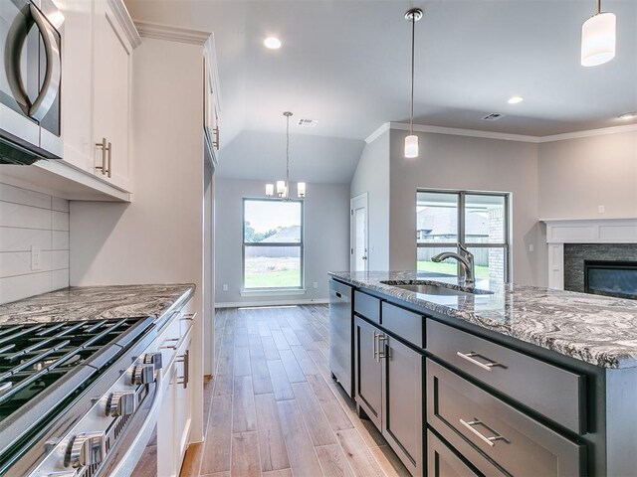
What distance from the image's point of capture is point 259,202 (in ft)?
21.0

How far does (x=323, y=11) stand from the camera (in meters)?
2.44

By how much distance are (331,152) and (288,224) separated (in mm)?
1700

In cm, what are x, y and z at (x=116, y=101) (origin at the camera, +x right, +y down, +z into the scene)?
(-105, -71, 168)

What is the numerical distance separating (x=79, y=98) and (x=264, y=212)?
5.15 metres

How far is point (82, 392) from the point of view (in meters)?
0.66

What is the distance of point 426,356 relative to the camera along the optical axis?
1.44m

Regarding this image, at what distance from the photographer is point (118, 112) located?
1.72 metres

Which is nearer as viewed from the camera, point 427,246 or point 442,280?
point 442,280

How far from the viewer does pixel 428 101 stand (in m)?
4.05

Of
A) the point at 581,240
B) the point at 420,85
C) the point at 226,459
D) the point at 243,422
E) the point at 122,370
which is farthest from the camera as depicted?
the point at 581,240

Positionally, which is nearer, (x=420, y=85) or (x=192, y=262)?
(x=192, y=262)

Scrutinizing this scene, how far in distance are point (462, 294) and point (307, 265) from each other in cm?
491

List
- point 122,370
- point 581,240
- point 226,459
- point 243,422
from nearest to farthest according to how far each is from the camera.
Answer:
point 122,370 → point 226,459 → point 243,422 → point 581,240

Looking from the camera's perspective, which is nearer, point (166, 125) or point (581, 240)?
point (166, 125)

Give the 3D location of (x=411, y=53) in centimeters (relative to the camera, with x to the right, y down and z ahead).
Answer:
(85, -170, 296)

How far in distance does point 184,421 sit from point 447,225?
4.61 meters

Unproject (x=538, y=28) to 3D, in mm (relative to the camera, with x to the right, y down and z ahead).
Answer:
(1807, -1725, 2643)

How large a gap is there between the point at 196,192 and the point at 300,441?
5.54 ft

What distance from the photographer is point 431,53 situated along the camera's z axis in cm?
298

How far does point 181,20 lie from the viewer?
231 cm

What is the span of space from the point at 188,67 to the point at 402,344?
2066mm

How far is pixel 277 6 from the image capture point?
239 centimetres
